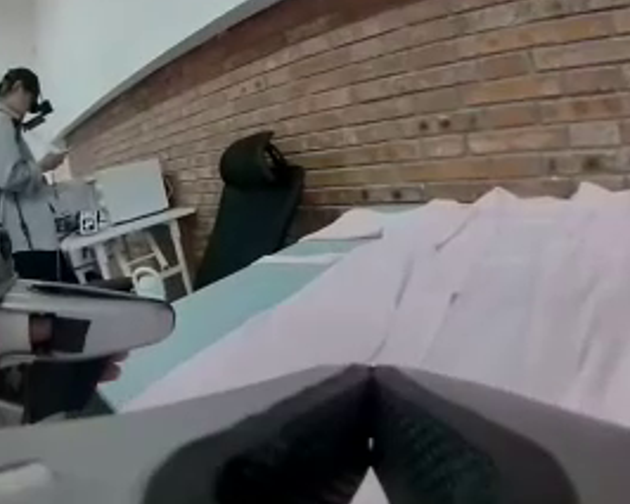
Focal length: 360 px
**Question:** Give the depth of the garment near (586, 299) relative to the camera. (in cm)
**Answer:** 31.4 cm from the camera.

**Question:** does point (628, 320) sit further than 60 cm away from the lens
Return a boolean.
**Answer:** false

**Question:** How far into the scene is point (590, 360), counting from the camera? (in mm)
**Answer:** Around 239 mm.

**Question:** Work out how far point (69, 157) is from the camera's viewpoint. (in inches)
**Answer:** Around 122.0 in.

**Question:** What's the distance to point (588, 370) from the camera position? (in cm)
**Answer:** Estimated at 23.1 cm.

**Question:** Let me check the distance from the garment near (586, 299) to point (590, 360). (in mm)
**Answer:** Approximately 106 mm.

